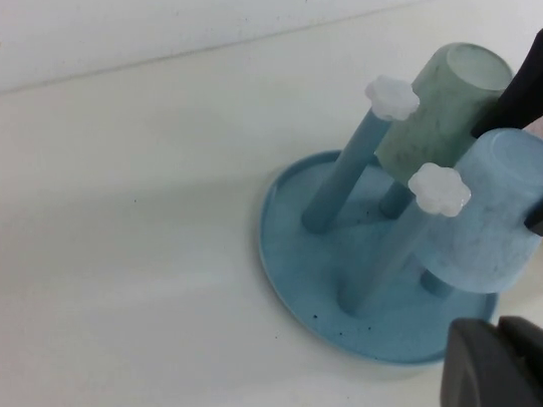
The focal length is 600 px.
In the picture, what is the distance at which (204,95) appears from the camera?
569 millimetres

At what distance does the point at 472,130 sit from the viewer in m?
0.387

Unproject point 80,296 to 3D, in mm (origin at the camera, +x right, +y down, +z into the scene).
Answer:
(-132, 64, 417)

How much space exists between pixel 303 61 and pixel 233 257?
26.1 centimetres

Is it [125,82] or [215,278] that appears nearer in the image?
[215,278]

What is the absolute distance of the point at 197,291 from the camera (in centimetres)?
43.7

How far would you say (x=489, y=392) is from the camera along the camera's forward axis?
0.278ft

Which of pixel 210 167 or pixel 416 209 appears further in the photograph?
pixel 210 167

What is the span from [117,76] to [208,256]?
0.689 ft

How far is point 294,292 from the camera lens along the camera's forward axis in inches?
17.47

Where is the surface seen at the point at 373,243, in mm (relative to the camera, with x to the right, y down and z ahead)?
(82, 32, 489)

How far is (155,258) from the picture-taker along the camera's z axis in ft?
1.469

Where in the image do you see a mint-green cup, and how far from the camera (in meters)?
(440, 112), 0.384 meters

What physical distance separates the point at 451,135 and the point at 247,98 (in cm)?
24.1

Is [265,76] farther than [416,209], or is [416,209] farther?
[265,76]

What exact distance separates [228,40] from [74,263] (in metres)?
0.284

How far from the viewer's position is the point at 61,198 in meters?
0.465

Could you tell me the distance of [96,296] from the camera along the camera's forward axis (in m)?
0.419
